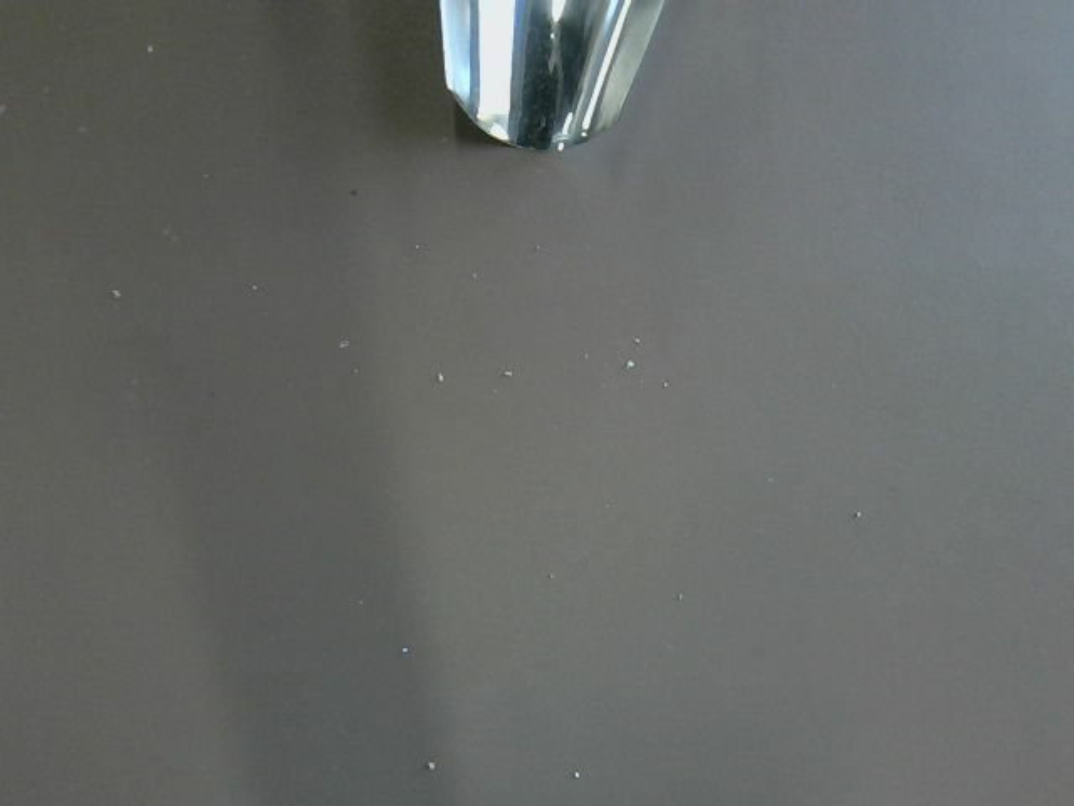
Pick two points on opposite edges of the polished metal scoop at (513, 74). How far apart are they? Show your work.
Actual size ≈ 7.2 cm
Opposite edges: (447, 74), (635, 74)
Size in the image = 635 - 447 = 188 px
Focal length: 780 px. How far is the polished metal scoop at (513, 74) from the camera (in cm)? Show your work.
Distance = focal length × actual size / size in the image = 780 × 7.2 / 188 = 29.9 cm
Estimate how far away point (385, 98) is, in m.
0.318
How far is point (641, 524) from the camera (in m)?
0.344
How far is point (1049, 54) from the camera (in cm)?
32.4
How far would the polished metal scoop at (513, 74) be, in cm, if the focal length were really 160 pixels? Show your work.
Distance = focal length × actual size / size in the image = 160 × 7.2 / 188 = 6.1 cm
